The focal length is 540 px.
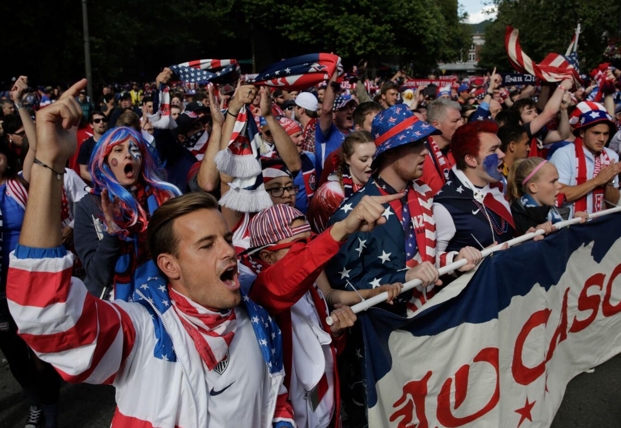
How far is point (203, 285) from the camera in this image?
1.93 meters

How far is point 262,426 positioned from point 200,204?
0.92 meters

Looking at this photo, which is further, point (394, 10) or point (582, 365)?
point (394, 10)

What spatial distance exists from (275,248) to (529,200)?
2427 millimetres

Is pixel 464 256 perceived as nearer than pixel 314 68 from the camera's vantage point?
Yes

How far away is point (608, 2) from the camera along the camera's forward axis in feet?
112

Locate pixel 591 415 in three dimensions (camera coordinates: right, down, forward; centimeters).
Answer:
(204, 146, 390)

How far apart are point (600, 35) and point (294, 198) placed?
3901 cm

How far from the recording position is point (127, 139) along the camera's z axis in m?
3.19

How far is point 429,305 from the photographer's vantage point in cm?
290

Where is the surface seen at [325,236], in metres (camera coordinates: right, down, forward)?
(0.06, 0.09, 2.13)

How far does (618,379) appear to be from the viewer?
437cm

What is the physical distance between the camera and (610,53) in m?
20.7

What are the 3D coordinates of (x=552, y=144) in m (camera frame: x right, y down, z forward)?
(2.95, -0.85, 6.54)

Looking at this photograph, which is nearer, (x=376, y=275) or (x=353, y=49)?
(x=376, y=275)

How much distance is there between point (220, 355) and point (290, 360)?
488mm

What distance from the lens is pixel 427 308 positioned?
289 cm

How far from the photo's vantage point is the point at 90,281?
3115 mm

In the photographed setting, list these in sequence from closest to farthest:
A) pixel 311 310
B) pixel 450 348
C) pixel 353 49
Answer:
pixel 311 310 → pixel 450 348 → pixel 353 49

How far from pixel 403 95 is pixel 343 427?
8336mm

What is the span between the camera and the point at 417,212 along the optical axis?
326cm

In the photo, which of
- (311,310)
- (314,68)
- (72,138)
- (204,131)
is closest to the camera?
(72,138)

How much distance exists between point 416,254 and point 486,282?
1.43 ft
